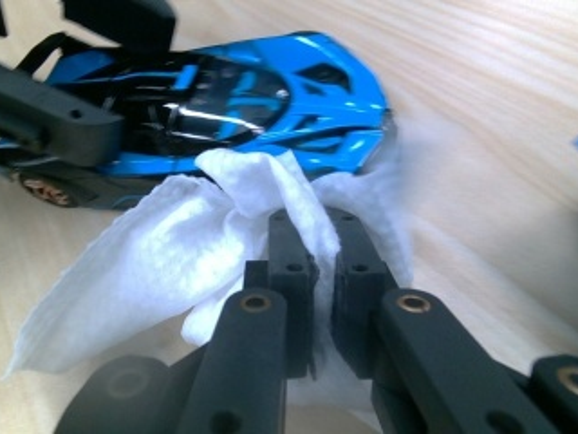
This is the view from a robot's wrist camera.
Pixel (456, 225) — depth?
(A) 6.5 centimetres
(B) 11.4 centimetres
(C) 19.8 centimetres
(D) 3.8 centimetres
Answer: (B)
How much distance separates the camera from pixel (279, 82)?
(A) 3.2 centimetres
(B) 12.8 centimetres
(C) 6.4 centimetres
Answer: (B)
How far back from the lens is the wipe seen at (165, 243)?
(A) 17.8 centimetres
(B) 9.3 centimetres
(C) 64.4 centimetres
(D) 33.8 centimetres
Answer: (B)
7 centimetres: is the car seen at (255, 98) farther than that from the camera?
(A) Yes
(B) No
Answer: (A)
is pixel (495, 67) nearer to camera compared to pixel (392, 355)
(A) Yes
(B) No
Answer: (B)
